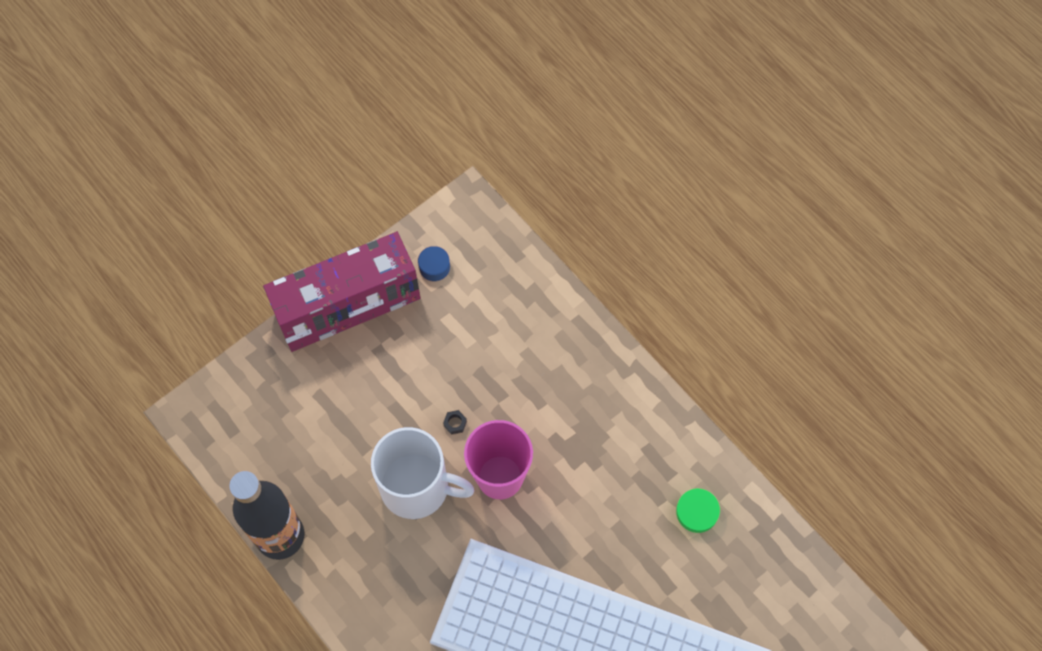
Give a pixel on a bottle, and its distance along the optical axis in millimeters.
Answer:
[266,516], 1544 millimeters

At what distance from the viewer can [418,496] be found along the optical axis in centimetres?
161.9

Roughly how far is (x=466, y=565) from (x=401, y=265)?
0.37 metres

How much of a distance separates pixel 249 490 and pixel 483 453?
0.33m

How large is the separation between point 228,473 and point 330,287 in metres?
0.26

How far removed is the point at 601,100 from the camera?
2.69 metres

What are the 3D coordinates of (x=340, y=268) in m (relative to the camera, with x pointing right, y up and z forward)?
(-0.219, 0.069, 1.727)

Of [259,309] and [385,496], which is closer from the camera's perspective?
[385,496]

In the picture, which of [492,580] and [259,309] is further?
[259,309]

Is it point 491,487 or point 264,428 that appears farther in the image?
point 264,428

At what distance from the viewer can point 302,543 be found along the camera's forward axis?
5.569 ft

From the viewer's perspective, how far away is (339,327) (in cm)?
178.2

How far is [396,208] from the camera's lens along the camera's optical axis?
2608mm

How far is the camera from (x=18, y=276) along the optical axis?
2562 mm

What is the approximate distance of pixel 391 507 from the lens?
168.3 centimetres

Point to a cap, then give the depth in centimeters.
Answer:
[698,510], 169.6 centimeters

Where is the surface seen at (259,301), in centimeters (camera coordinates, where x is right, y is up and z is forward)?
(-46.8, 4.3, 254.2)

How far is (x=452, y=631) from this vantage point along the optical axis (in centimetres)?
164.3

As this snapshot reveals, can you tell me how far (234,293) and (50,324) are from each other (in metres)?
0.33
